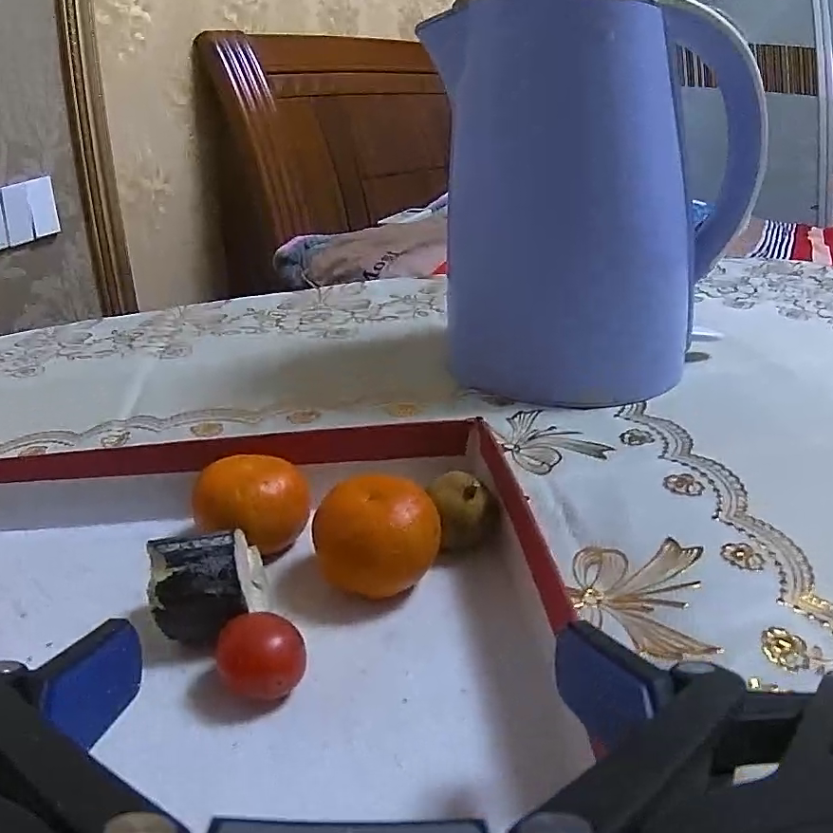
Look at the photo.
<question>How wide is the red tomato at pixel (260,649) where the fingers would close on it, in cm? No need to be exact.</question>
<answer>3 centimetres</answer>
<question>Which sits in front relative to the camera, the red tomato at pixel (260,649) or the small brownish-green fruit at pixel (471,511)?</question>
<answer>the red tomato</answer>
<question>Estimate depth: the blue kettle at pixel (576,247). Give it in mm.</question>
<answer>346 millimetres</answer>
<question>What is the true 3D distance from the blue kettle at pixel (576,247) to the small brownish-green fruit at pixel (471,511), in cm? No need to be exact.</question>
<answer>18 centimetres</answer>
